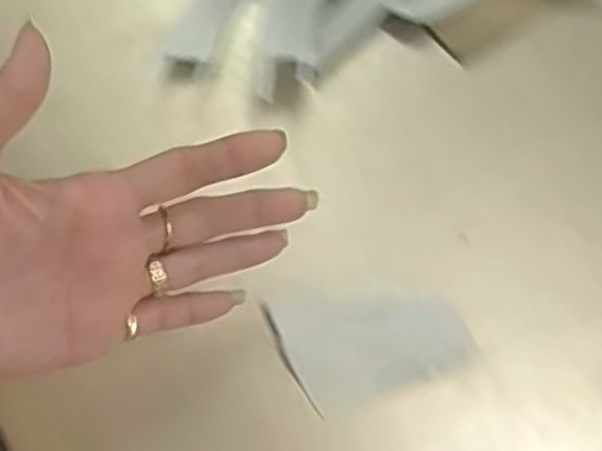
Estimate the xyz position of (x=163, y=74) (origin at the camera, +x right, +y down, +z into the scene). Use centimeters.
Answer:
(-7.1, -7.9, 41.4)

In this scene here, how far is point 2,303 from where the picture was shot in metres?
0.277

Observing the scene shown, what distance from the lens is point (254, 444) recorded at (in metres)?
0.377

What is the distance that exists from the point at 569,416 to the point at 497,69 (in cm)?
17.8

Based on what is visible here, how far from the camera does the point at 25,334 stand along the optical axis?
0.285 meters

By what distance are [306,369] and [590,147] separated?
0.186 m

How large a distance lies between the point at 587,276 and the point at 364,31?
0.545ft

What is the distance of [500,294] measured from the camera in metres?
0.400

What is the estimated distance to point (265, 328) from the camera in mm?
387

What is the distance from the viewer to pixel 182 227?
315mm

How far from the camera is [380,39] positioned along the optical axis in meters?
0.435

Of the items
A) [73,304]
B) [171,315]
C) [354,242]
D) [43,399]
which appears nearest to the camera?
[73,304]

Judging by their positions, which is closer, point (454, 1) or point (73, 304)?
point (73, 304)

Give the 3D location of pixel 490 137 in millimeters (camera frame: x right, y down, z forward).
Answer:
(97, -45, 429)

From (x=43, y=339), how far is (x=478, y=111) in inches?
10.08

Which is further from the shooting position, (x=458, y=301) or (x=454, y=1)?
(x=454, y=1)

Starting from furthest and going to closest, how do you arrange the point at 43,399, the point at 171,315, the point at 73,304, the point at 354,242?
the point at 354,242
the point at 43,399
the point at 171,315
the point at 73,304

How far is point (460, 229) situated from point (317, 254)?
0.237ft

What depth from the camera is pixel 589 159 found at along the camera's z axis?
429 mm

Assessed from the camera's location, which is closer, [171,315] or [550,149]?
[171,315]

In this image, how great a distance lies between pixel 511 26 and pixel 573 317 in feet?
0.517

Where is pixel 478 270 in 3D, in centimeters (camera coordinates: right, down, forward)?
(8.5, 2.1, 40.3)

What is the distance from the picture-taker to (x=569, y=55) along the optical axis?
0.444m
